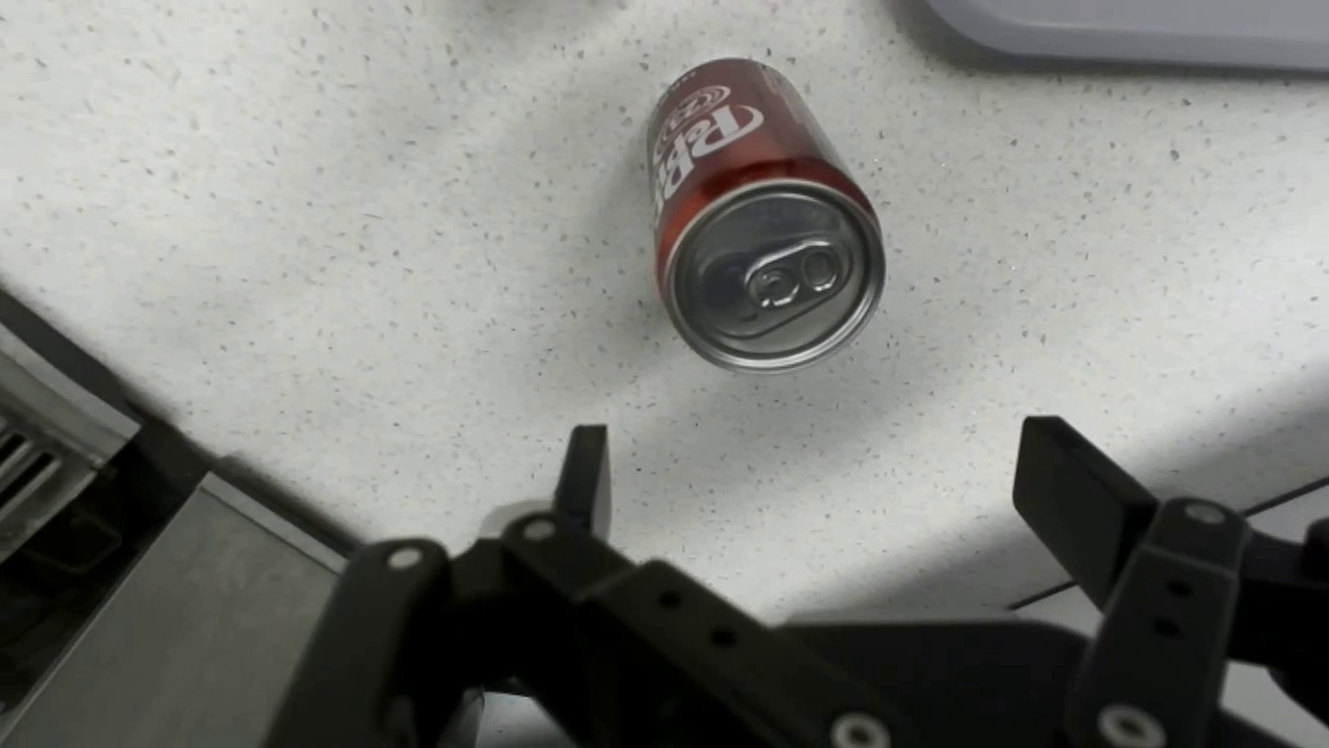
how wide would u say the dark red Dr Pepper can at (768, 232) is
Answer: roughly 5.1 centimetres
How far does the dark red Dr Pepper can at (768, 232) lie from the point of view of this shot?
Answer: Roughly 17.6 centimetres.
